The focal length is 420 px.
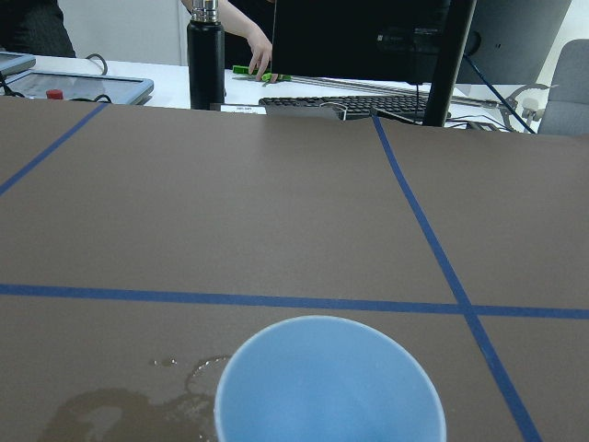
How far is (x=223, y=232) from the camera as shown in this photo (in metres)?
0.366

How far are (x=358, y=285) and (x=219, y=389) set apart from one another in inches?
7.68

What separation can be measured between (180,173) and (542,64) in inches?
28.42

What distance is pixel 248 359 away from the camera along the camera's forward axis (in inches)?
6.25

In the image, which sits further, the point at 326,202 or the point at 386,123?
the point at 386,123

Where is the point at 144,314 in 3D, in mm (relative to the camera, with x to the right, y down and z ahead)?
(-99, 63, 279)

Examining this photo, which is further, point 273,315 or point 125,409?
point 273,315

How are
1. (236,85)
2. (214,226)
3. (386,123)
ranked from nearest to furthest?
(214,226) → (386,123) → (236,85)

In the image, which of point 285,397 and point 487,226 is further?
point 487,226

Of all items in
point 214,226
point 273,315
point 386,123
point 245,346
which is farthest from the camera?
point 386,123

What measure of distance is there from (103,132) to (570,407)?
0.537 meters

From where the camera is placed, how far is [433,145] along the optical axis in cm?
58.1

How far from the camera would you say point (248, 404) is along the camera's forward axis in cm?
16.4

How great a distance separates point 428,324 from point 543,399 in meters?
0.077

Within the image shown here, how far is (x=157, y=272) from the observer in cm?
31.7

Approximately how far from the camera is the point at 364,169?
498 mm

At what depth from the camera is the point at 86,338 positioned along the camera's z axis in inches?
10.22

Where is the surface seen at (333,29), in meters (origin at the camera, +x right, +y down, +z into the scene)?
(0.063, -0.308, 0.689)

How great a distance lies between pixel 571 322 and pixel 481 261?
78mm

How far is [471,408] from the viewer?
0.239m

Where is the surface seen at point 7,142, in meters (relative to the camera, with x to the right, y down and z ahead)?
(-0.329, -0.089, 0.486)

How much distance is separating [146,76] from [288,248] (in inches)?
36.59

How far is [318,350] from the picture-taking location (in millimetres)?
178
